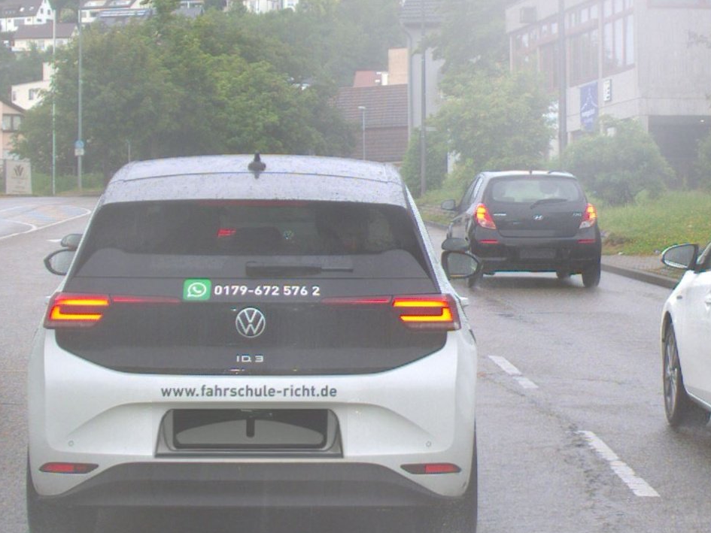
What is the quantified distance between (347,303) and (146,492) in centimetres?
98

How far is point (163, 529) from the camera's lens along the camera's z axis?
30.3 ft

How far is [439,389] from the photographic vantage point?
9309 mm

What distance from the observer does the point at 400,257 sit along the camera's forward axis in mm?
9249

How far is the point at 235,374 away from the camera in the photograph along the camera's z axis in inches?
364

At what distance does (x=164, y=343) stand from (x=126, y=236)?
0.47 m

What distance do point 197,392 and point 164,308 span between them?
12.8 inches

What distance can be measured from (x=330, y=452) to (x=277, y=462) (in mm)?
201

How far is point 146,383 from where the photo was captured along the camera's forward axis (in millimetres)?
9313

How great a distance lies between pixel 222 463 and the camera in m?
9.17

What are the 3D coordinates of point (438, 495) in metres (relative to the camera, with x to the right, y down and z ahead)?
(0.30, 0.81, 9.26)

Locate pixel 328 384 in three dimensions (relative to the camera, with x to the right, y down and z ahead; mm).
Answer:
(-96, 420, 9248)

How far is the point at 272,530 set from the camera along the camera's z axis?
9214 mm

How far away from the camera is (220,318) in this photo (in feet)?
30.5

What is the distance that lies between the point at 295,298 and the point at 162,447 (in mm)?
707

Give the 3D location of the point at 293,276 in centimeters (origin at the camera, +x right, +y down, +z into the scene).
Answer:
(-22, 3, 930)

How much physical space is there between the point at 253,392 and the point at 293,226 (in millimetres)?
619

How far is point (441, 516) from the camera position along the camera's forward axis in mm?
9316
